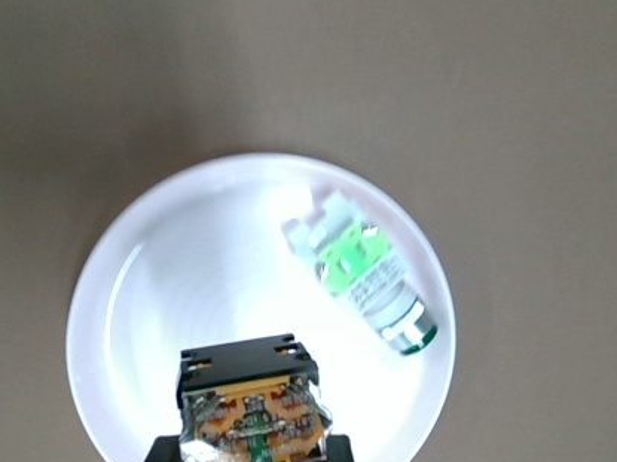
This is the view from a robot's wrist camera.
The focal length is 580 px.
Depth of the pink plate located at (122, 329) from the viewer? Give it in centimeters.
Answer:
approx. 27.0 centimeters
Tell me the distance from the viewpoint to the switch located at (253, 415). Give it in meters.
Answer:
approx. 0.136 meters
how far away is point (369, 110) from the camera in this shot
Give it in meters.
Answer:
approx. 0.283 meters
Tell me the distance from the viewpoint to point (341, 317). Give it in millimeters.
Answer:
approx. 286 millimeters
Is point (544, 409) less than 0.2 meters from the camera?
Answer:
no
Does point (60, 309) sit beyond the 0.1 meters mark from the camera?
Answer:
yes
